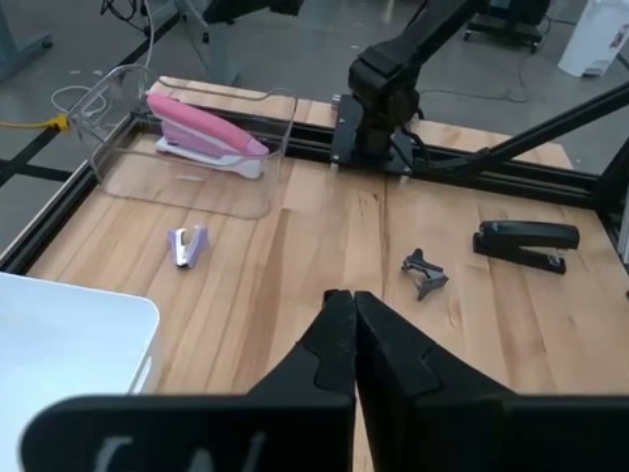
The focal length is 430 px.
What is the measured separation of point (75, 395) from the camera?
0.368 metres

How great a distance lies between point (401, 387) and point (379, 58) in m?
0.559

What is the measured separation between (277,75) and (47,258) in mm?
2462

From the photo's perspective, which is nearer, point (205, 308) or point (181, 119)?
point (205, 308)

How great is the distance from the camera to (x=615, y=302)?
524 millimetres

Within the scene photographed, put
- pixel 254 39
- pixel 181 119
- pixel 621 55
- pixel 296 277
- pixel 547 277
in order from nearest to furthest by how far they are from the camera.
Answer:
1. pixel 296 277
2. pixel 547 277
3. pixel 181 119
4. pixel 254 39
5. pixel 621 55

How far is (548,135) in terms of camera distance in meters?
0.578

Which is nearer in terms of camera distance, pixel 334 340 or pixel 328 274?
pixel 334 340

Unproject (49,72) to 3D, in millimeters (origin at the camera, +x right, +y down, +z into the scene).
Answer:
(-1531, -941, 2439)

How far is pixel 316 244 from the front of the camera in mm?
535

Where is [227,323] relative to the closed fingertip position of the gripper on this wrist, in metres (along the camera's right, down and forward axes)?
(-0.101, 0.071, 0.331)

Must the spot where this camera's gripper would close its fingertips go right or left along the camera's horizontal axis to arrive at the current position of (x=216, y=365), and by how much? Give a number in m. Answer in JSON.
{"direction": "left", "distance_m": 0.105}

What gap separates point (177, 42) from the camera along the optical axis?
2887mm

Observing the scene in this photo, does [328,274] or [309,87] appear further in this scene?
[309,87]

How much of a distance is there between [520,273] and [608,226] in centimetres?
20.8

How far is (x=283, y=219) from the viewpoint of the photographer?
0.559 m

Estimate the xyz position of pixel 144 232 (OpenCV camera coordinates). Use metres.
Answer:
(-0.205, -0.004, 0.514)

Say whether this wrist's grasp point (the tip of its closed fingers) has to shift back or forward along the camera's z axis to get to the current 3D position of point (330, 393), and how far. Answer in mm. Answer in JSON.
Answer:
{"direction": "back", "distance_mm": 51}

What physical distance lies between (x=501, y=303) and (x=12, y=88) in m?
2.717

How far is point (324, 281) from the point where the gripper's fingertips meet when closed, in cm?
38.6

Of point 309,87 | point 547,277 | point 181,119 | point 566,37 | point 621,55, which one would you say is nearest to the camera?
point 547,277

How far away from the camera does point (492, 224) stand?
54.1 centimetres

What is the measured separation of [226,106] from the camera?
29.03 inches

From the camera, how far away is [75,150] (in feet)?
6.458

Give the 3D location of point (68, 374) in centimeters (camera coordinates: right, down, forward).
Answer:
(-22.3, 12.5, 38.1)

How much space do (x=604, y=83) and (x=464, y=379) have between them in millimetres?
3975

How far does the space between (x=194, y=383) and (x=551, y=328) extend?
0.396m
